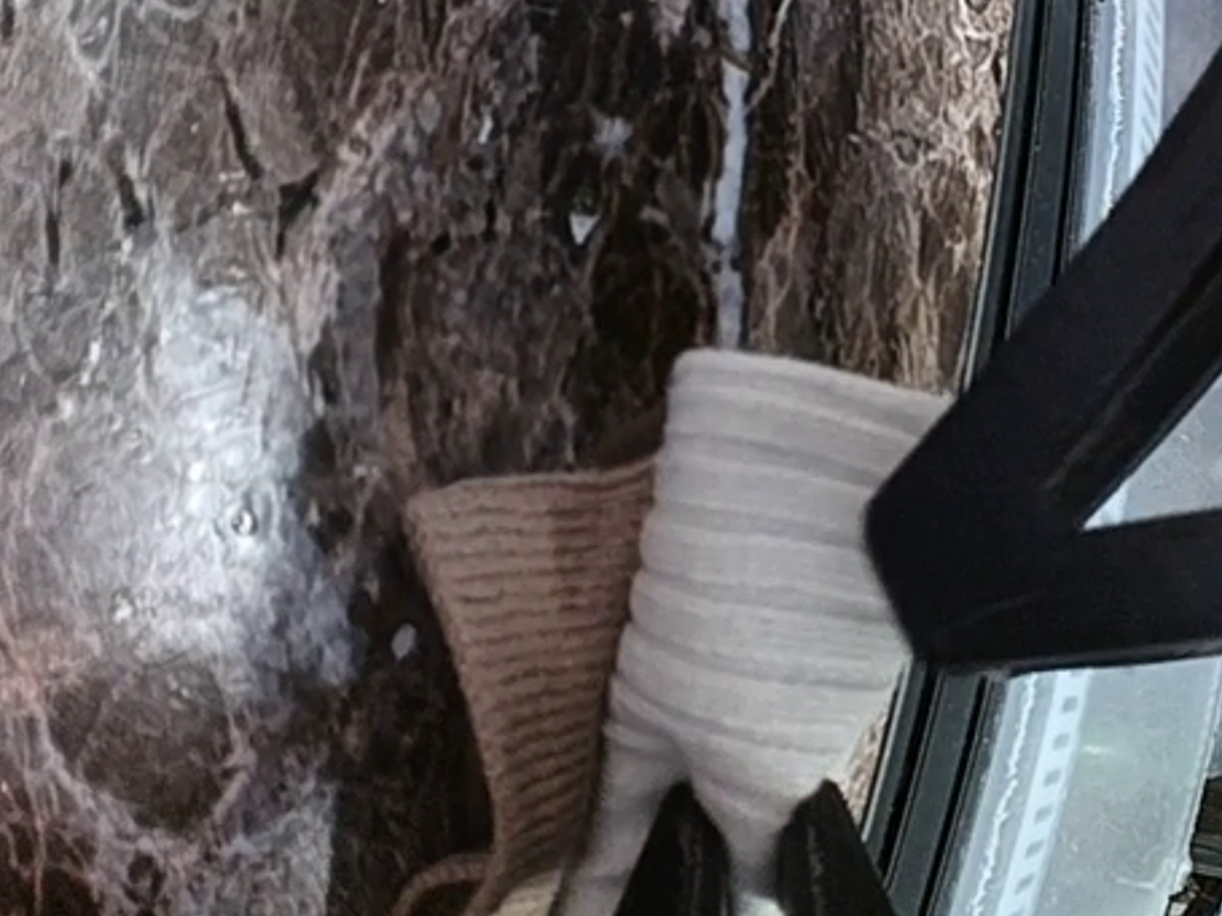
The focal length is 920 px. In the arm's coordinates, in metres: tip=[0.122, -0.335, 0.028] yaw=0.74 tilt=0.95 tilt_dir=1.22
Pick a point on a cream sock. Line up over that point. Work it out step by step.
Cream sock: pixel (764, 648)
Spot straight below the gripper: (620, 758)
Gap right in the image ≈ -0.007 m (measured in the arm's xy plane; from this camera angle, the point appears right of the landing spot)
Gap up in the image ≈ 0.024 m
Image right, in the arm's axes = (cos(yaw), sin(yaw)) = (cos(0.74), sin(0.74)) = (0.738, 0.674)
Image up, in the arm's axes = (-sin(yaw), cos(yaw)) = (-0.674, 0.738)
Move = gap right × image right + gap up × image up = -0.007 × (0.738, 0.674) + 0.024 × (-0.674, 0.738) = (-0.021, 0.013) m
New position = tip + move = (0.122, -0.335) + (-0.021, 0.013) = (0.101, -0.322) m
Length of the move = √((-0.021)² + 0.013²) = 0.025 m
Already lined up (within 0.02 m)? 0.025 ≥ 0.02, so no
